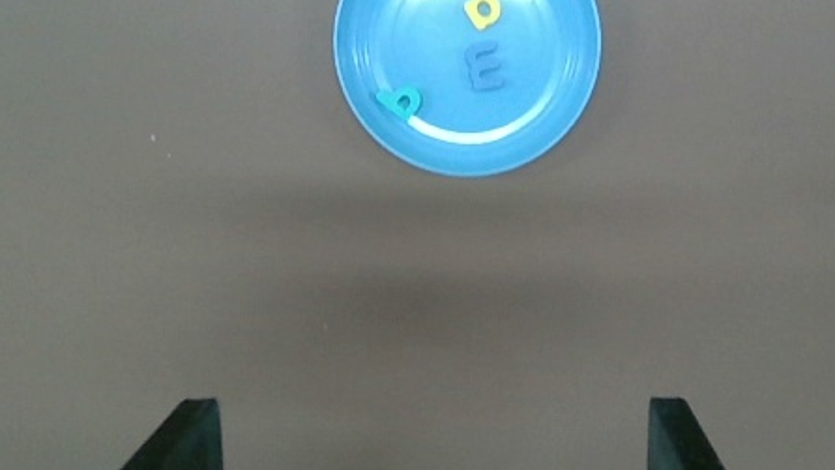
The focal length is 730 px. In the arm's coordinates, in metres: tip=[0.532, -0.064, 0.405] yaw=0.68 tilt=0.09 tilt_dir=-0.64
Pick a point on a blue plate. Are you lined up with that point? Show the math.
Blue plate: pixel (467, 44)
Spot straight below the gripper: (457, 129)
Offset right in the image ≈ 0.009 m
Offset up in the image ≈ 0.065 m
Image right, in the arm's axes = (cos(yaw), sin(yaw)) = (cos(0.68), sin(0.68)) = (0.778, 0.629)
Image up, in the arm's axes = (-sin(yaw), cos(yaw)) = (-0.629, 0.778)
Move = offset right · image right + offset up · image up = 0.009 · (0.778, 0.629) + 0.065 · (-0.629, 0.778) = (-0.034, 0.056) m
Target = tip + move = (0.532, -0.064) + (-0.034, 0.056) = (0.498, -0.008) m
Length of the move = √((-0.034)² + 0.056²) = 0.066 m
Lined up (within 0.02 m)? 0.066 ≥ 0.02, so no
